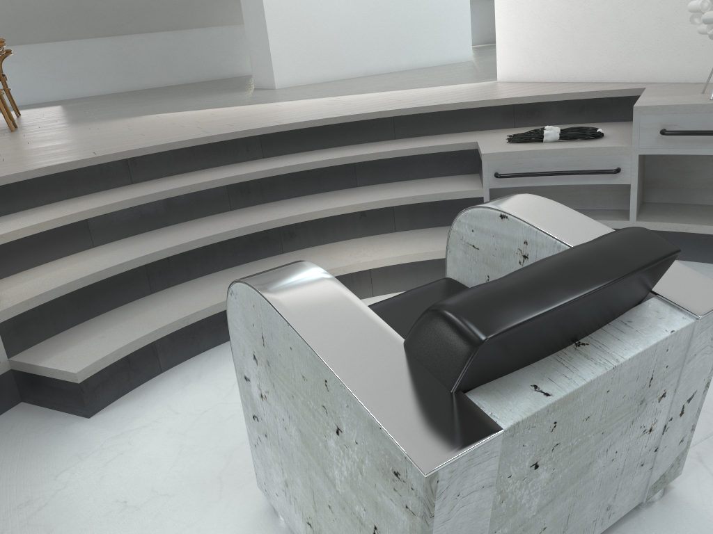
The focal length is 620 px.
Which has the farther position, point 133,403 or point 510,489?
point 133,403

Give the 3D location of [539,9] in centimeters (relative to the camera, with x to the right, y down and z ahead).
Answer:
(119, -155, 401)

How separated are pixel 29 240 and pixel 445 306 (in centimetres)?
219

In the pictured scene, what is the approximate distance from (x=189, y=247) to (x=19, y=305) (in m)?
0.71

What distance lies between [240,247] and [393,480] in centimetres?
203

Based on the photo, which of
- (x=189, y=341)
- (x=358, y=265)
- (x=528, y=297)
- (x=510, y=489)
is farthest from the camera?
(x=358, y=265)

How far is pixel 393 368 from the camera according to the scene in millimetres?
1006

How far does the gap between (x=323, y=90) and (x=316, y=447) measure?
190 inches

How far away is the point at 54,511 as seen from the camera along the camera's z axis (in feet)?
5.38

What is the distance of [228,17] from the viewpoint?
36.0ft

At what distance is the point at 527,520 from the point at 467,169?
2.42m

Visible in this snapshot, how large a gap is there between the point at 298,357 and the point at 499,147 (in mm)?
2209

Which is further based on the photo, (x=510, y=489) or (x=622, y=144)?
(x=622, y=144)

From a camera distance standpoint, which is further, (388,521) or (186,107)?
(186,107)

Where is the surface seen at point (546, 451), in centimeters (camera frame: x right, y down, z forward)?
(31, 34, 102)

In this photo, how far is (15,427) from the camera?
2.05 meters

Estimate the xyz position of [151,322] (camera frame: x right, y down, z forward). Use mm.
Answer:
(-772, 281, 2324)

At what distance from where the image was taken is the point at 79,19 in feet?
31.9

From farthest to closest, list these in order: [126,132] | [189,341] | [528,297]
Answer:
[126,132] → [189,341] → [528,297]

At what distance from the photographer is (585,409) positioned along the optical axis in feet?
3.43

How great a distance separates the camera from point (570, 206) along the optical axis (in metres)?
3.10

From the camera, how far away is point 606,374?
104 cm

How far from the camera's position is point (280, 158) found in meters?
3.42
